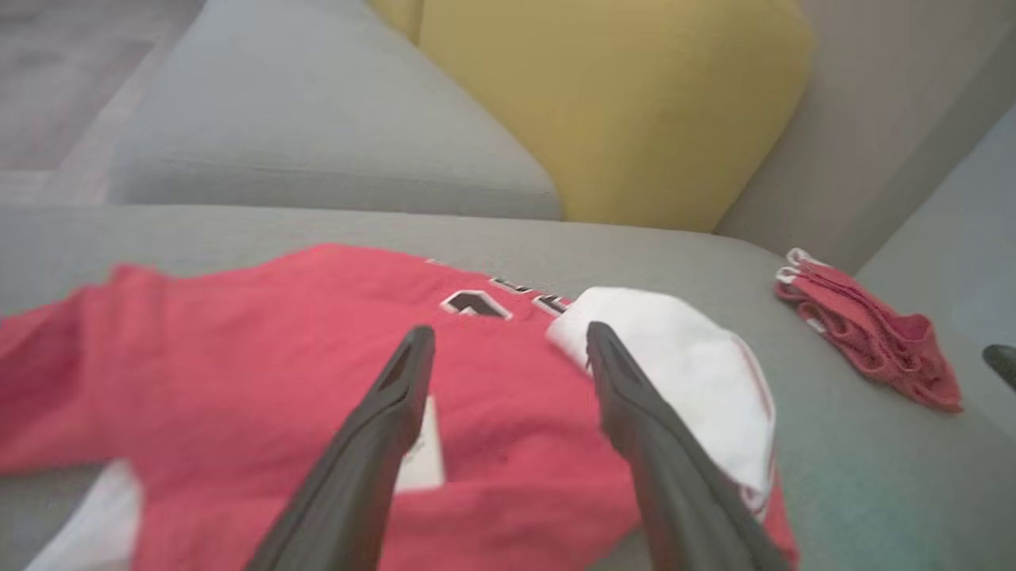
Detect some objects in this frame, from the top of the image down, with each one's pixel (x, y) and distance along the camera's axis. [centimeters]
gray cushion: [286, 103]; 46.8 cm
yellow cushion: [660, 113]; 52.9 cm
folded red cloth: [904, 354]; 32.6 cm
folded red cloth: [221, 392]; 12.6 cm
gray cushion: [874, 478]; 24.3 cm

